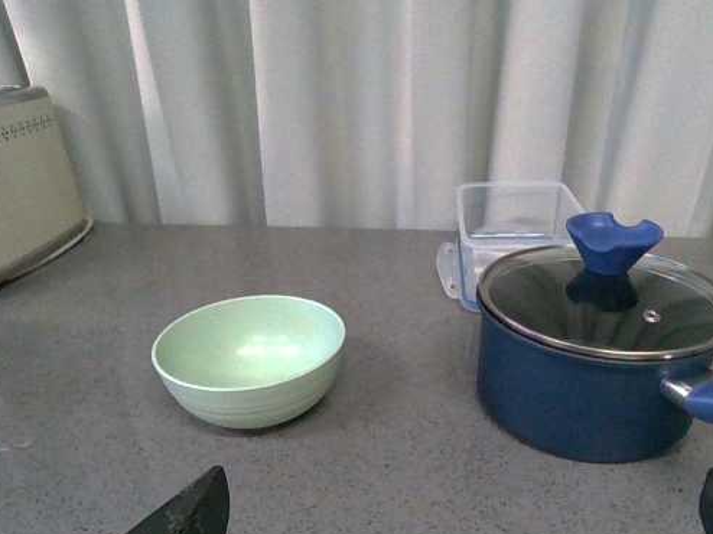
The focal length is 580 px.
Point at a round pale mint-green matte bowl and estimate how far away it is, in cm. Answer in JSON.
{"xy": [247, 361], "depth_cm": 46.3}
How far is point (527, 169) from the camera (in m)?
0.714
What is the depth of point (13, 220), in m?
0.622
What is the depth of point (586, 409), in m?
0.352
